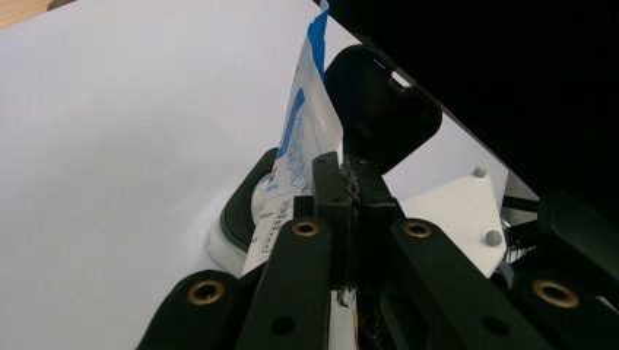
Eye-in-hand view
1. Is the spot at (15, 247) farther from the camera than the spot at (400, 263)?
yes
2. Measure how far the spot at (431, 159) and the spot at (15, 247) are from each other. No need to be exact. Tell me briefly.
About 40cm apart.
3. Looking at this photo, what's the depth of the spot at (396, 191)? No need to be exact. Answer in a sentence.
That's 36cm.
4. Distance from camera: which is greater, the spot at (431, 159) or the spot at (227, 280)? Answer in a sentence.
My answer is the spot at (431, 159).
